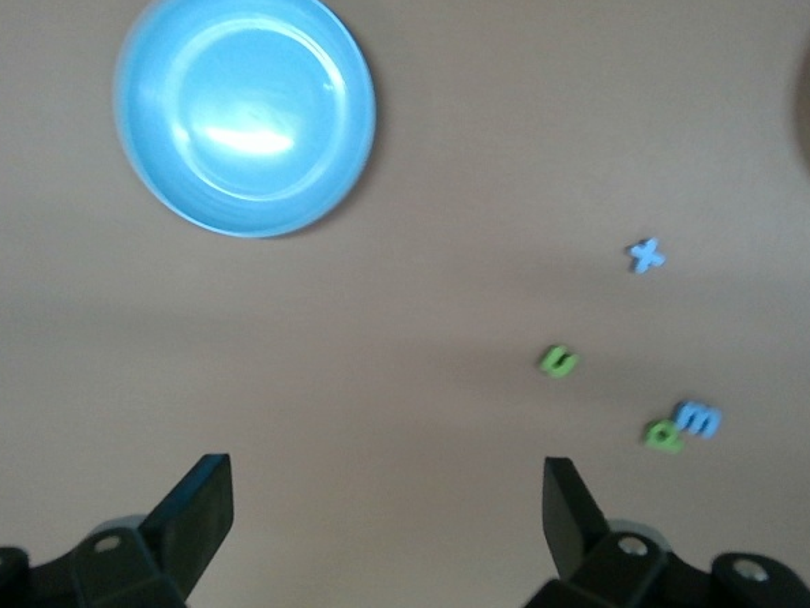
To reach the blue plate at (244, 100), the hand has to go left.
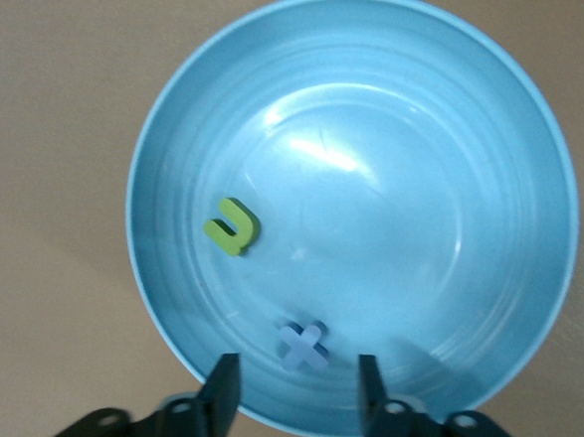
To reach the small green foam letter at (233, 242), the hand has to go left.
